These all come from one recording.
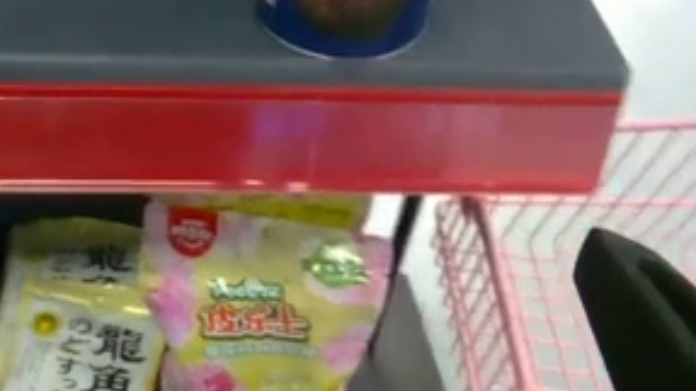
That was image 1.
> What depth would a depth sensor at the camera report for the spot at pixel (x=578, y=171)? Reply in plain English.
33.1cm.
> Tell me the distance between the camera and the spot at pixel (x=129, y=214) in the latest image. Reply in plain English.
The depth is 74.4cm.
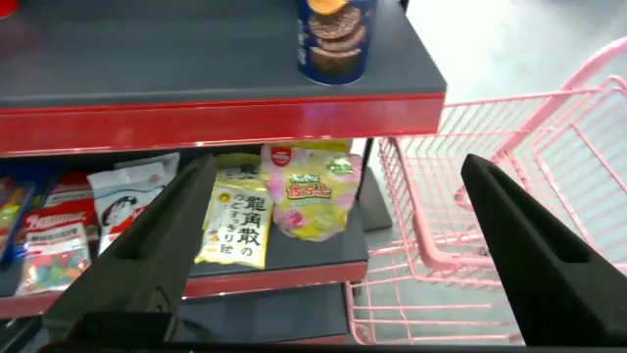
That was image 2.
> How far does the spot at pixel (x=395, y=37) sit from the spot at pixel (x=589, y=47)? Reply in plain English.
Somewhere around 258.0cm.
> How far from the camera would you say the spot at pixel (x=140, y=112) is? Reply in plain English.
Roughly 27.1cm from the viewpoint.
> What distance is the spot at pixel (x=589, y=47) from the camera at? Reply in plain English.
About 212.6cm from the camera.
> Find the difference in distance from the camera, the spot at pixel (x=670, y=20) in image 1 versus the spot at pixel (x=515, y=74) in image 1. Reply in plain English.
About 181.6cm.
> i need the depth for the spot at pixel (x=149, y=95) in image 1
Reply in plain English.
28.2cm from the camera.
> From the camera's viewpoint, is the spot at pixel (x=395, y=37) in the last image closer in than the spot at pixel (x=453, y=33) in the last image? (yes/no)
Yes.
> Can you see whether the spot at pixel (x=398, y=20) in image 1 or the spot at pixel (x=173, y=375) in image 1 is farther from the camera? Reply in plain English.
I'd go with the spot at pixel (x=173, y=375) in image 1.
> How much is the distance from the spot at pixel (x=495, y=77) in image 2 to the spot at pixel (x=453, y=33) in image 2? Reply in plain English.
47.6cm
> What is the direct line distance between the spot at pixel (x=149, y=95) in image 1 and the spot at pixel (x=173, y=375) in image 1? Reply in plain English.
They're about 37.3cm apart.
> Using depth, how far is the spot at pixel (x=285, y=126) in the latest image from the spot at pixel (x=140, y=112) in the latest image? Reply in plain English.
My estimate is 12.3cm.
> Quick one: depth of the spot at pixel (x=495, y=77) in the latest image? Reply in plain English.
The depth is 187.5cm.
